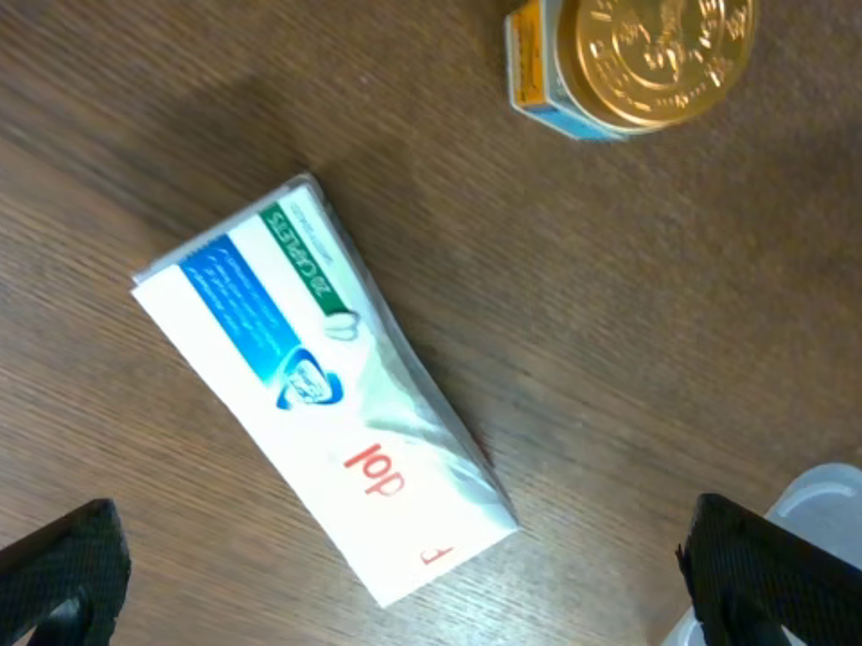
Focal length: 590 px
Q: The white toothpaste box at (263, 304) is the target. How far do I shift sideways and vertically to align?
A: 3.5 cm to the left and 1.4 cm up, then it's aligned.
Q: how much further forward from the fingertips to the white toothpaste box at (263, 304)
A: 5.9 cm along the approach axis.
